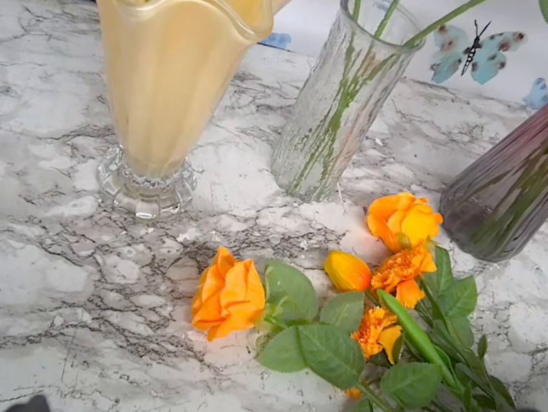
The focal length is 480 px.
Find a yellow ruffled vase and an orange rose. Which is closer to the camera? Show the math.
Yellow ruffled vase: pixel (176, 41), depth ≈ 28.3 cm
Orange rose: pixel (229, 302), depth ≈ 35.9 cm
Comparison: 28.3 < 35.9
Answer: yellow ruffled vase
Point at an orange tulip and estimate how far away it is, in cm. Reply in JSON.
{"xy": [347, 269], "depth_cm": 42.8}
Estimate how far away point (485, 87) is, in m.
0.761
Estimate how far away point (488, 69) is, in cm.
74.3
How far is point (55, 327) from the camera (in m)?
0.349
